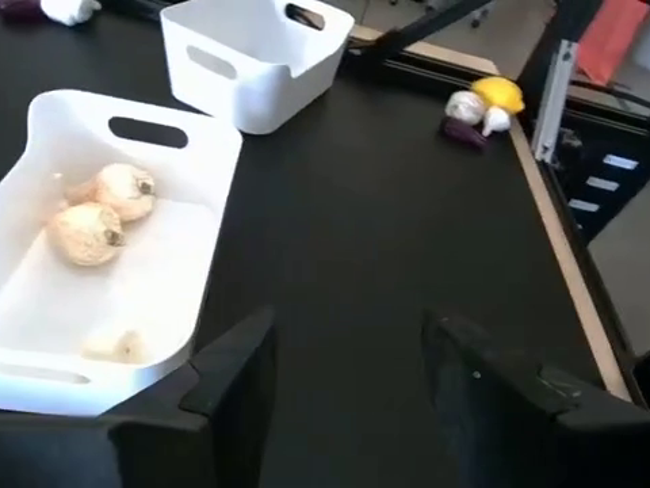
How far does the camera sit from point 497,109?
0.55 m

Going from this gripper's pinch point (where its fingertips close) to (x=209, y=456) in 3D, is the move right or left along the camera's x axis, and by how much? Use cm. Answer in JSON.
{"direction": "left", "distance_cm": 2.2}

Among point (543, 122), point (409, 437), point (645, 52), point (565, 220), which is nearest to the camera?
point (409, 437)

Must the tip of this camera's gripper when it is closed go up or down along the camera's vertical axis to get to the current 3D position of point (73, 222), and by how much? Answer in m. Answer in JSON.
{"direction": "up", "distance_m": 0.033}

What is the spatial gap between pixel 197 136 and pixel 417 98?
365mm

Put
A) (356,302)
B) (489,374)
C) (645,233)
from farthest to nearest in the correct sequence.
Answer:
(645,233)
(356,302)
(489,374)

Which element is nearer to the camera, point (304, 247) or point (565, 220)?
point (304, 247)

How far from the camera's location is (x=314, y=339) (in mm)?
302

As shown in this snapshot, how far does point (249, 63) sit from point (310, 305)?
0.712ft

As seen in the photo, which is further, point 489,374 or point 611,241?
point 611,241

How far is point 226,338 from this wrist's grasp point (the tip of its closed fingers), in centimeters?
3.6

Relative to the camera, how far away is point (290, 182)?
411mm

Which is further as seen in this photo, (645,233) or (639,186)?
(645,233)

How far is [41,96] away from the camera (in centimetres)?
28.1

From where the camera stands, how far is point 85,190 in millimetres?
314

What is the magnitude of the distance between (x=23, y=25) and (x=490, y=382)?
24.62 inches

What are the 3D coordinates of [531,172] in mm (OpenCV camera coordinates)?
(242, -83, 522)

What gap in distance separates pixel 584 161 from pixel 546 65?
16.8 centimetres

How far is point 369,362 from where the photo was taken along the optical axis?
29.9 cm

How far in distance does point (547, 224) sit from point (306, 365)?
31.1 centimetres

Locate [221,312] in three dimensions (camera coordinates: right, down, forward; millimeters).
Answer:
(-71, 47, 299)

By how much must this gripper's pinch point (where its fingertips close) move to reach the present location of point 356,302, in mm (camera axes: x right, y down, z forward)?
(17, 24, 222)

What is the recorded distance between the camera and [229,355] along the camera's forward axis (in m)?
0.08

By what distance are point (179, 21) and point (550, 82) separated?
44.7 cm

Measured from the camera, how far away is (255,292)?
1.040ft

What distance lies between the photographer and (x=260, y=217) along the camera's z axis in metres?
0.37

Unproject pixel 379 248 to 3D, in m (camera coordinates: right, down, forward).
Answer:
(0.046, 0.004, 0.377)
